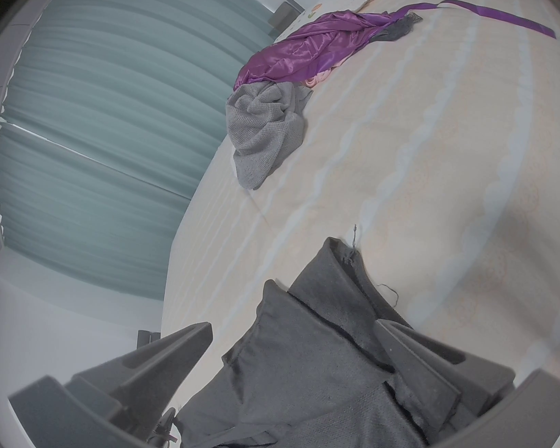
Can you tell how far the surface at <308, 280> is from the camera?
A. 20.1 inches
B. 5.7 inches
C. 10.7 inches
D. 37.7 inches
B

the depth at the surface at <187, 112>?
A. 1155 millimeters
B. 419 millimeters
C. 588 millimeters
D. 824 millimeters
A

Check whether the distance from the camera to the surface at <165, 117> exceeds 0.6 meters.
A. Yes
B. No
A

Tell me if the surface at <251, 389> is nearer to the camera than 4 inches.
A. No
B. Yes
A

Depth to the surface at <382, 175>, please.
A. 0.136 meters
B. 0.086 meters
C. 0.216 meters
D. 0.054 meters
A

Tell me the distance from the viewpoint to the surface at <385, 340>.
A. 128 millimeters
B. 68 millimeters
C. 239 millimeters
B

